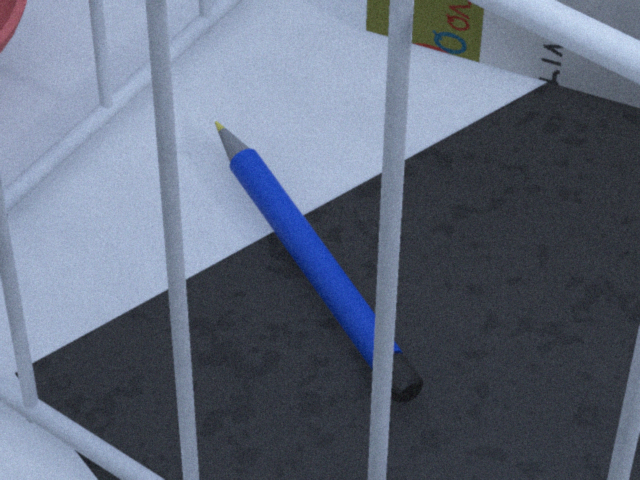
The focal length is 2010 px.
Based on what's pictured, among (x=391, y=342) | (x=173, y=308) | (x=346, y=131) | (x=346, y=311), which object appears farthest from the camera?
(x=346, y=131)

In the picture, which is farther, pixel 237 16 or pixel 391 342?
pixel 237 16

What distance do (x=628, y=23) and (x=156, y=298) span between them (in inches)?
6.09

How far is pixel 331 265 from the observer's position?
54.2 centimetres

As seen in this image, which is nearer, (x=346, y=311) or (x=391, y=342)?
(x=391, y=342)

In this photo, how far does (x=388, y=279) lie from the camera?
37.5cm

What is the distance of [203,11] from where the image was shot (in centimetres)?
60.5

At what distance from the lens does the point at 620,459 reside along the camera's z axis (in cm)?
36.5

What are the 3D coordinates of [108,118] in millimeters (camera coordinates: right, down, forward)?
(-61, -35, 583)

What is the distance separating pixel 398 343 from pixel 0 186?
0.433ft

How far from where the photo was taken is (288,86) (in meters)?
0.599

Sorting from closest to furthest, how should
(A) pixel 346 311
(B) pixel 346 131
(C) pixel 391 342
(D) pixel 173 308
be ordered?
(C) pixel 391 342 → (D) pixel 173 308 → (A) pixel 346 311 → (B) pixel 346 131

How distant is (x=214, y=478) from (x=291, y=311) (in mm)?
57

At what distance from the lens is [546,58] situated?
59.2 cm

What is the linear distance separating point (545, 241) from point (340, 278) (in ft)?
0.202

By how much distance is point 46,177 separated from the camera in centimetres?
57.0

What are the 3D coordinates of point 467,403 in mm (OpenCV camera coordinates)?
(38, 43, 524)

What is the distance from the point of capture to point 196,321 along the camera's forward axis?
0.540 meters

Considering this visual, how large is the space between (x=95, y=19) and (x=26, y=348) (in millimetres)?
107

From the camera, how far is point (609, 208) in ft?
1.862

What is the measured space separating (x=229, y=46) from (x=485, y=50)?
77 millimetres

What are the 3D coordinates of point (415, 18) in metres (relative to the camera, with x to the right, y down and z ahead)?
(0.029, -0.066, 0.600)
